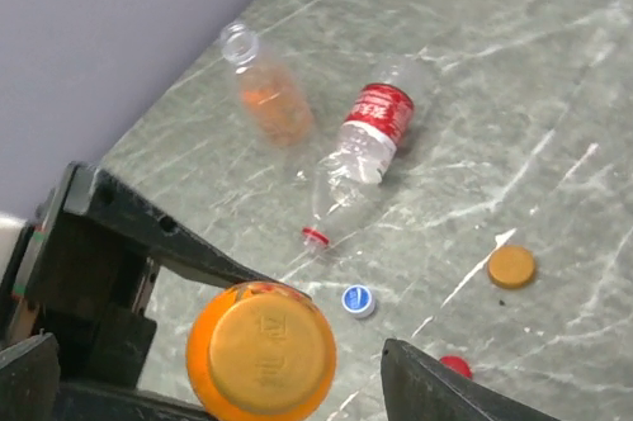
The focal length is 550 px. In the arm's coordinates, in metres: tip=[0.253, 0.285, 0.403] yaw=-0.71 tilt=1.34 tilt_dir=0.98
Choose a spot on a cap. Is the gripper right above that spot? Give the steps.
Cap: at (260, 340)
Where the gripper would land: (275, 384)
Error right in the picture ≈ -0.003 m
Error up in the picture ≈ 0.014 m
Picture right, in the arm's axes = (cos(yaw), sin(yaw)) = (cos(-0.71), sin(-0.71)) = (0.758, -0.652)
Picture up, in the arm's axes = (-sin(yaw), cos(yaw)) = (0.652, 0.758)
Move = error right * picture right + error up * picture up = -0.003 * (0.758, -0.652) + 0.014 * (0.652, 0.758) = (0.007, 0.013) m
Target = tip + move = (0.253, 0.285) + (0.007, 0.013) = (0.260, 0.298) m
Length of the move = sqrt(0.007^2 + 0.013^2) = 0.015 m
Lined up (within 0.02 m)? 0.015 < 0.02, so yes
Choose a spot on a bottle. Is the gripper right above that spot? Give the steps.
Bottle: at (267, 89)
Where the gripper would land: (275, 384)
Error right in the picture ≈ -0.086 m
Error up in the picture ≈ 0.342 m
Picture right, in the arm's axes = (cos(yaw), sin(yaw)) = (cos(-0.71), sin(-0.71)) = (0.758, -0.652)
Picture up, in the arm's axes = (-sin(yaw), cos(yaw)) = (0.652, 0.758)
Move = error right * picture right + error up * picture up = -0.086 * (0.758, -0.652) + 0.342 * (0.652, 0.758) = (0.158, 0.315) m
Target = tip + move = (0.253, 0.285) + (0.158, 0.315) = (0.411, 0.600) m
Length of the move = sqrt(0.158^2 + 0.315^2) = 0.352 m
Lined up (within 0.02 m)? 0.352 >= 0.02, so no
